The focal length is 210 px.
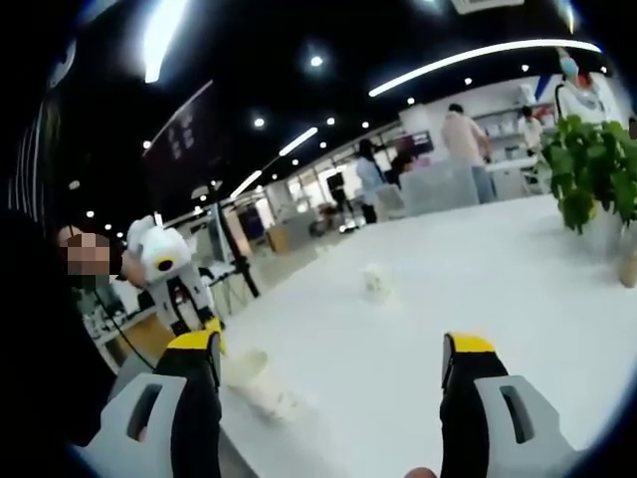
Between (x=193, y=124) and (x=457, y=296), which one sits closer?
(x=457, y=296)

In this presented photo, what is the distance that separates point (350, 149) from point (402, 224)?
4.837m

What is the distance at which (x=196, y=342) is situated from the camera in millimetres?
82

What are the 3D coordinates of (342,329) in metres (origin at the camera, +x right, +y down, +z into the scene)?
(0.028, 0.179, 0.412)

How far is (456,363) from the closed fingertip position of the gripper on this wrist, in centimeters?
7.5

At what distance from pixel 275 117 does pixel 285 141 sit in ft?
3.811

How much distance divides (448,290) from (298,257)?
428.4 cm

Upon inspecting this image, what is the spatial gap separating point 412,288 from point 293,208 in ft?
16.679

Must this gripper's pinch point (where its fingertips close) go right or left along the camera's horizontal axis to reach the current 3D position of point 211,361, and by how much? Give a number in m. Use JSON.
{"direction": "left", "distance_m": 0.067}

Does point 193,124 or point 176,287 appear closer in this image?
point 176,287

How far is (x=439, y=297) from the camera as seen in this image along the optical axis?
381 millimetres

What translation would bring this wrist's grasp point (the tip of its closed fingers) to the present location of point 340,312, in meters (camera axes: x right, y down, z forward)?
(0.016, 0.109, 0.354)

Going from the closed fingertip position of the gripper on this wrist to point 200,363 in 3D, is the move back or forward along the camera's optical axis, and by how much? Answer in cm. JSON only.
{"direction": "back", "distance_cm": 5.9}

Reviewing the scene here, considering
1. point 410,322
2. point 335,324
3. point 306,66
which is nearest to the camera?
point 410,322

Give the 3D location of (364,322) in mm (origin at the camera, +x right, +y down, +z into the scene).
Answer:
(73, 164, 411)

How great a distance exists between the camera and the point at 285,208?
17.347 ft

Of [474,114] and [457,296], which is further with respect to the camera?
[474,114]

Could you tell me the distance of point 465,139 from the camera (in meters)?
1.725

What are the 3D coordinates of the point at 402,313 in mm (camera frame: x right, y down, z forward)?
(146, 141, 387)

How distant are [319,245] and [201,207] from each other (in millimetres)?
3465

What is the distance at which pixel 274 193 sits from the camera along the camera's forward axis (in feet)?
17.114

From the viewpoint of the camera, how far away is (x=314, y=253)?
4.383m

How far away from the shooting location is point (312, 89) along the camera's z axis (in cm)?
288.7

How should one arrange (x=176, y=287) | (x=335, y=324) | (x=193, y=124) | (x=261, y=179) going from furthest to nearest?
1. (x=261, y=179)
2. (x=193, y=124)
3. (x=335, y=324)
4. (x=176, y=287)

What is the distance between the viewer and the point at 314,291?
0.658 metres

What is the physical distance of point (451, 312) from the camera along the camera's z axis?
0.322 m

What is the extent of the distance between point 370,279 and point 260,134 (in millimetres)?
4324
